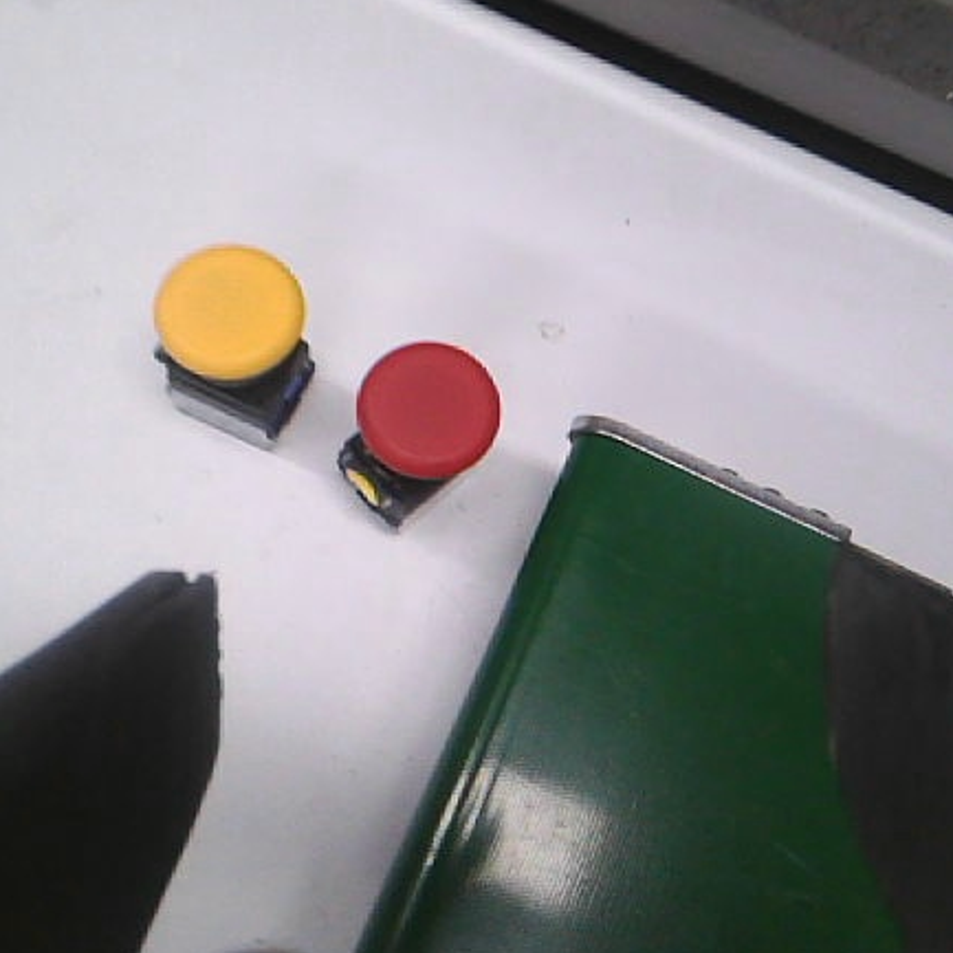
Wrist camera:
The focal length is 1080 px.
How wide does the yellow button measure?
3.8 cm.
Camera-to-yellow button range?
28.1 cm.
